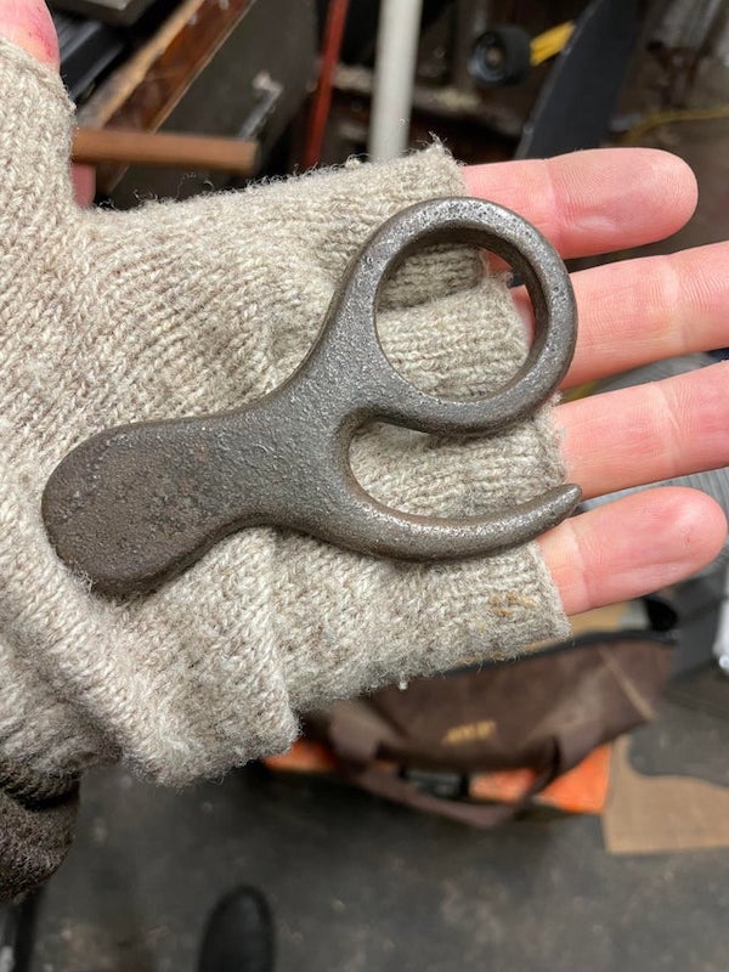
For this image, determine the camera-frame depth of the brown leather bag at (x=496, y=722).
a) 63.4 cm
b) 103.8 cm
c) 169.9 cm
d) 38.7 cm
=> b
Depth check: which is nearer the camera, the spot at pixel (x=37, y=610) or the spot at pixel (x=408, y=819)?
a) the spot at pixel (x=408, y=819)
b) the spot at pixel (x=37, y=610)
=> b
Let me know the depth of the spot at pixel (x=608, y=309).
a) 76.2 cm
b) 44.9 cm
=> a
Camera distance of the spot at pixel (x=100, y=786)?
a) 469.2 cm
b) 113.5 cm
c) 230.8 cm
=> b
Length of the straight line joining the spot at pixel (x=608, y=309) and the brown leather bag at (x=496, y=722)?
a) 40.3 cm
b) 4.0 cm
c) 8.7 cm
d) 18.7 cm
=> a
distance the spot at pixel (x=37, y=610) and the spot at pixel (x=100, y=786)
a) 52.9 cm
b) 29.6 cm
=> a
